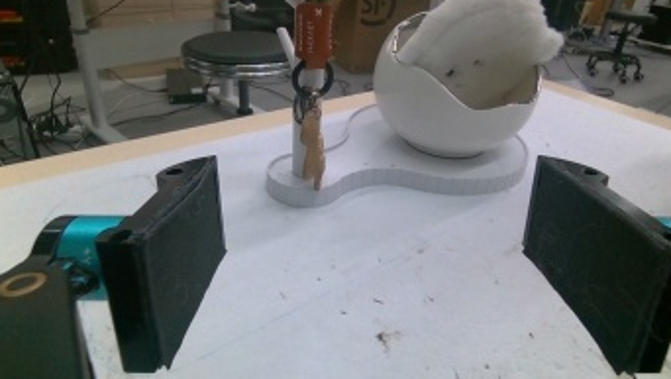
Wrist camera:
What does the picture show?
Two black gripper jaws are in front of a white table holding a stand with a hanging keychain and a white bowl with something fluffy in it.
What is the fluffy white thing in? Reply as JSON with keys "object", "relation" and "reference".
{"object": "fluffy white thing", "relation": "in", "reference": "white bowl"}
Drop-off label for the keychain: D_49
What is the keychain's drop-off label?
D_49
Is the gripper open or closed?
It is open.
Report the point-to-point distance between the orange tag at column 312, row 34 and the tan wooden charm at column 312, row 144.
77 mm.
